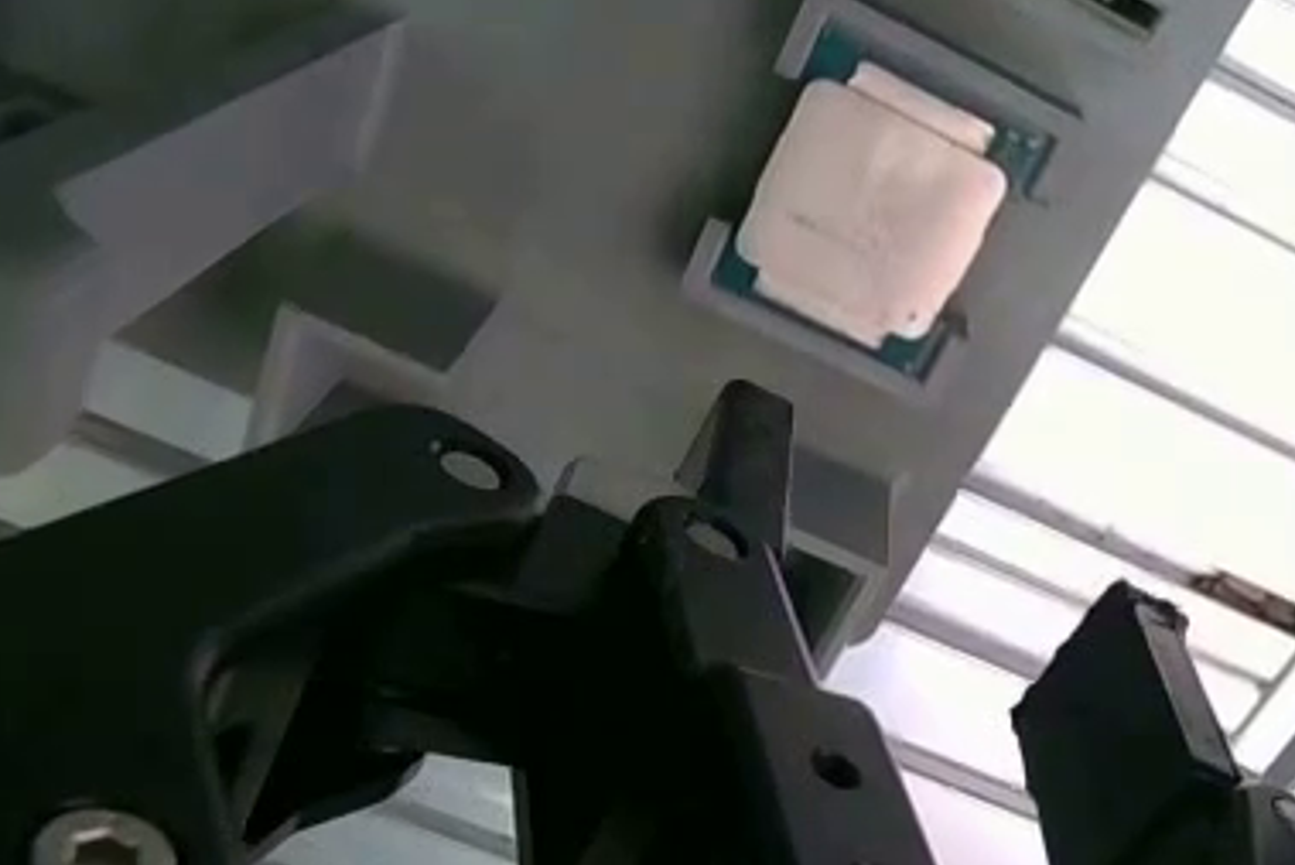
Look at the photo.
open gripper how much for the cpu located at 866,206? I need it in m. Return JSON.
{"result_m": 0.043}
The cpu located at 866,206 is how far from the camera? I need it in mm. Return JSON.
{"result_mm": 258}
